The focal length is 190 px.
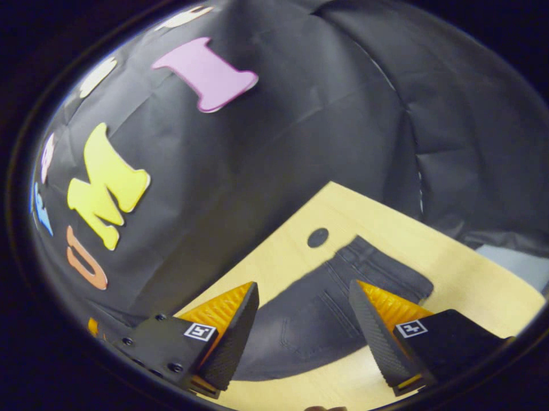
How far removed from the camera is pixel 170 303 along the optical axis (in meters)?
0.568

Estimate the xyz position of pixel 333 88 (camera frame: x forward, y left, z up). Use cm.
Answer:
(41.1, -15.5, 39.4)

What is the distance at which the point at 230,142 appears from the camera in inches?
16.50

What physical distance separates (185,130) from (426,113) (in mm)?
773

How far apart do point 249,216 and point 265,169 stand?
0.154 metres

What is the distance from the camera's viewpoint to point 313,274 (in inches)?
12.04

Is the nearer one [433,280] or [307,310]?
[433,280]

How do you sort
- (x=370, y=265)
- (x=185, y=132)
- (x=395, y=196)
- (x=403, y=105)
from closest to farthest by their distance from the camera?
(x=370, y=265) → (x=185, y=132) → (x=403, y=105) → (x=395, y=196)

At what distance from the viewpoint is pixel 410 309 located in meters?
0.068

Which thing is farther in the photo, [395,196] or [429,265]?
[395,196]

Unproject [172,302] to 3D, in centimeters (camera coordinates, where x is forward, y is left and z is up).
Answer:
(57.0, 44.3, -43.9)

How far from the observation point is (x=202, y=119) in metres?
0.377

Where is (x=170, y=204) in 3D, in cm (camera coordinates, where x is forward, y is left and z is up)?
(43.4, 28.1, 0.6)

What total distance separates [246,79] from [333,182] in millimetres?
422

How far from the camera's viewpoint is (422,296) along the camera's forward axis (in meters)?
0.143

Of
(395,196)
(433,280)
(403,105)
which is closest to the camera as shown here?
(433,280)

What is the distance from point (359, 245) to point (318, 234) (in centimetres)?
12.4

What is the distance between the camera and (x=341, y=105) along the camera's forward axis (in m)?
0.439

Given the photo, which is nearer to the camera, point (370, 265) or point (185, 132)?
point (370, 265)

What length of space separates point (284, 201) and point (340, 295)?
34.9 centimetres

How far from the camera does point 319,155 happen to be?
497 mm

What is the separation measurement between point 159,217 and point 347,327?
51.3cm

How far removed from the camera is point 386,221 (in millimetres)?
283
